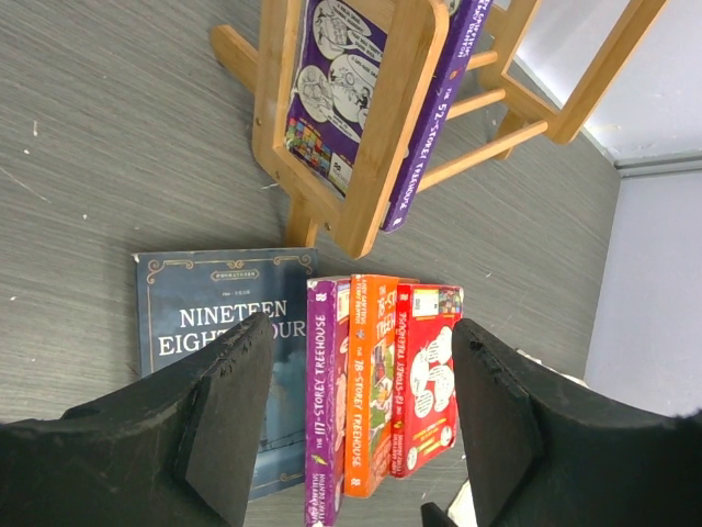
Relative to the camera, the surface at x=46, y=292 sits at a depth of 34.7 cm.
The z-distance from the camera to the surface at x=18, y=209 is 33.6 cm.
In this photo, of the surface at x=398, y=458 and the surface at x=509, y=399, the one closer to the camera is the surface at x=509, y=399.
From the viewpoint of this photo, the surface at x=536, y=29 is 64.1 cm away.
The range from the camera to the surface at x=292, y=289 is 41.3 cm.
